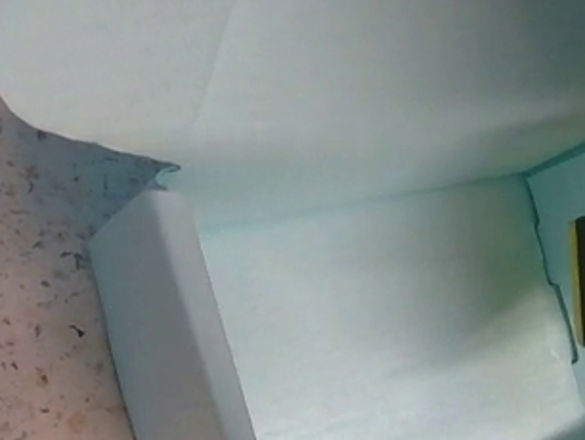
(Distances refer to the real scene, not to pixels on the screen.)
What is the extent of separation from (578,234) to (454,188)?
0.152ft

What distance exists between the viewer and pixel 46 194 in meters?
0.16

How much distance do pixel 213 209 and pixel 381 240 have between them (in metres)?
0.06

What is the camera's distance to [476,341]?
0.22m

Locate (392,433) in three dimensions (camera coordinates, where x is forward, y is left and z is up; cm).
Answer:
(19.2, -2.6, -5.6)

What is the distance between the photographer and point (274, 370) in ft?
0.58

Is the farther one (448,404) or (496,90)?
(448,404)

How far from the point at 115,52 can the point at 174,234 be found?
0.03 meters

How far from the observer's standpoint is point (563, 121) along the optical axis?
20.4cm

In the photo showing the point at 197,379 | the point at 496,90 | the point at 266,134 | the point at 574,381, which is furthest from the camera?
the point at 574,381

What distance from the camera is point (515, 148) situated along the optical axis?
0.693ft

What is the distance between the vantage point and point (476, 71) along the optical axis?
0.531 ft

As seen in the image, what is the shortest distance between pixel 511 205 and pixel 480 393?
62 mm

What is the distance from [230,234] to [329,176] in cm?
2.8

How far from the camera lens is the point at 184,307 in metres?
0.13

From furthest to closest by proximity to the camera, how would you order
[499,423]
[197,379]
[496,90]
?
1. [499,423]
2. [496,90]
3. [197,379]

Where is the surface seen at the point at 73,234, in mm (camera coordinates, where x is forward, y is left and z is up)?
(161, 48, -3)

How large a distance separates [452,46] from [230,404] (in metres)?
0.08

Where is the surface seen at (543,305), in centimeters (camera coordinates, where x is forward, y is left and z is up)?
(23.6, -7.9, -2.7)

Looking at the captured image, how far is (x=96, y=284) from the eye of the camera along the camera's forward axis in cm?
16.1

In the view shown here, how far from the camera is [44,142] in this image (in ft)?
0.54

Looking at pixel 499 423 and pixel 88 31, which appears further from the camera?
pixel 499 423

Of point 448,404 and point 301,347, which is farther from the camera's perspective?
point 448,404
